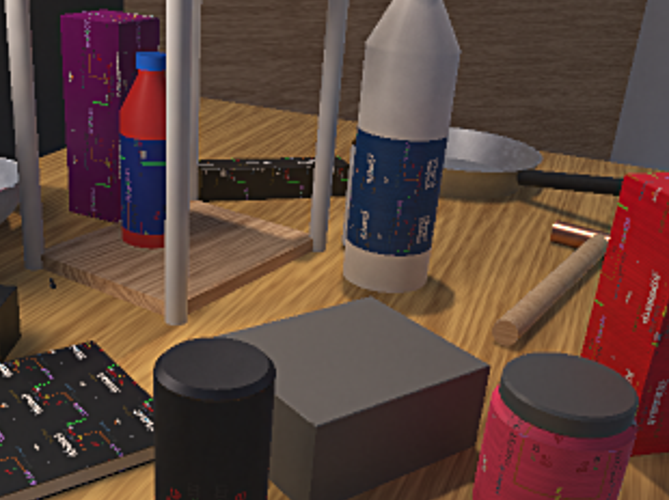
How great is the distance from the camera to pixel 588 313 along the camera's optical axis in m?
0.863

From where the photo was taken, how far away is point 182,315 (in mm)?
759

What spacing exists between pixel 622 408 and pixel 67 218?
68.7 cm

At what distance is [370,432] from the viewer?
1.778 ft

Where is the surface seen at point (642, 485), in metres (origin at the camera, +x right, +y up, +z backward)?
(0.213, -0.164, -0.598)

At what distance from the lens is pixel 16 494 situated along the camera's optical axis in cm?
51.2

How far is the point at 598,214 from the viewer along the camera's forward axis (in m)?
1.166

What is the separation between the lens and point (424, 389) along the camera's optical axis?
0.562 metres

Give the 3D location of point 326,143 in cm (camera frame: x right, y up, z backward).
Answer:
(-0.8, 11.0, -90.9)

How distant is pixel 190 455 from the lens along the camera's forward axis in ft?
1.461

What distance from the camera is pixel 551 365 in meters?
0.540

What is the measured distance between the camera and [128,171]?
33.78 inches

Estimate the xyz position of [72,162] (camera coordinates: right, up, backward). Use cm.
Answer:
(-29.8, 9.9, -97.9)

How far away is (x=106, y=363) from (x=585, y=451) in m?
0.365
